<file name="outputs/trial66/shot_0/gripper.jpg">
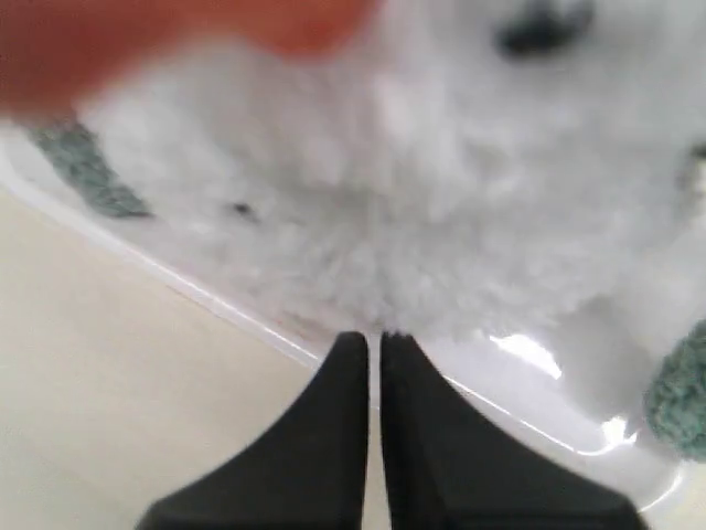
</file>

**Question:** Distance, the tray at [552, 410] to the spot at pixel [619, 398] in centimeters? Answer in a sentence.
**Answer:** The Euclidean distance from the tray at [552, 410] to the spot at pixel [619, 398] measures 2.3 cm.

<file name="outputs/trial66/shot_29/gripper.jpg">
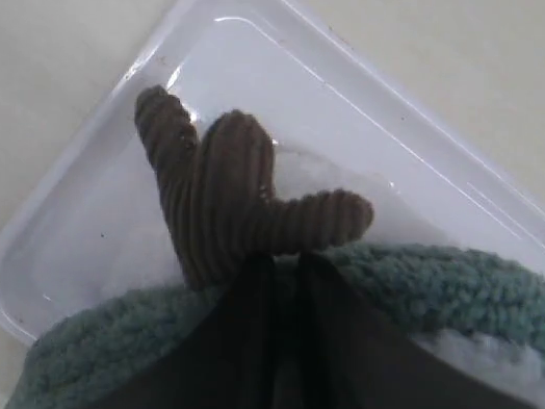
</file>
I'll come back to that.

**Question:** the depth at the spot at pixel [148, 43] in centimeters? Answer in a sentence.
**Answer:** The camera sees the spot at pixel [148, 43] at a depth of 23.5 cm.

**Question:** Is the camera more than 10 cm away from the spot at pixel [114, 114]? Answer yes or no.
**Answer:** yes

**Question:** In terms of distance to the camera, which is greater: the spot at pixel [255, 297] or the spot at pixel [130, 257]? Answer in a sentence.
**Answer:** Between the spot at pixel [255, 297] and the spot at pixel [130, 257], the object deeper in the scene is the spot at pixel [130, 257].

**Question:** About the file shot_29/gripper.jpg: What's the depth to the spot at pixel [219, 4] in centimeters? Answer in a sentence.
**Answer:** Seen from the camera, the spot at pixel [219, 4] lies at a depth of 23.7 cm.

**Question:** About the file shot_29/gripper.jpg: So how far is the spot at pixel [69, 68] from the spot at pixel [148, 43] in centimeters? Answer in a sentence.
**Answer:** The vector from the spot at pixel [69, 68] to the spot at pixel [148, 43] has a length of 3.8 cm.

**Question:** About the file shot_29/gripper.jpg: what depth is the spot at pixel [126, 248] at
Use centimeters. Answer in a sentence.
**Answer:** The spot at pixel [126, 248] lies at roughly 24.6 cm from the camera.

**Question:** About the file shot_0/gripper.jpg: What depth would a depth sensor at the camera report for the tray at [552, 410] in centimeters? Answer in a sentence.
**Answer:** The tray at [552, 410] lies at roughly 18.4 cm from the camera.

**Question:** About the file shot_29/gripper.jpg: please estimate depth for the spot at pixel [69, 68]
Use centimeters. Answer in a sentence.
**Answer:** In camera coordinates, the spot at pixel [69, 68] has a depth of 23.4 cm.

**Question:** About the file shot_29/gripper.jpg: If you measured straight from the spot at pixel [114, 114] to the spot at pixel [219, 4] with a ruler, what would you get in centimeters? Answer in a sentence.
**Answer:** The straight-line distance between the spot at pixel [114, 114] and the spot at pixel [219, 4] is 7.2 cm.

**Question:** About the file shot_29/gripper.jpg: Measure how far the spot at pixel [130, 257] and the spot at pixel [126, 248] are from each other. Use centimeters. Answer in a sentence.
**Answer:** Between the spot at pixel [130, 257] and the spot at pixel [126, 248], the distance is 0.5 cm.

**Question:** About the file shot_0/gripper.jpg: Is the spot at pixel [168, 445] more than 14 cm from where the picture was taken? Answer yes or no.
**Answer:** yes

